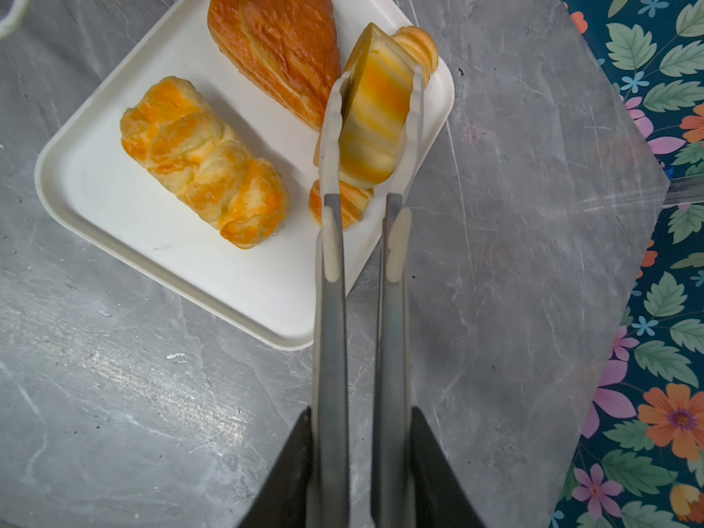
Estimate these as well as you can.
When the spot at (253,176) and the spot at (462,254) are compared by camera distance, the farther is the spot at (462,254).
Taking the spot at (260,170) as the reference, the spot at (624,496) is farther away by 0.194 m.
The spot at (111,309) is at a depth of 0.212 m.
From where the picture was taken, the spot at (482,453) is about 0.340 m away.
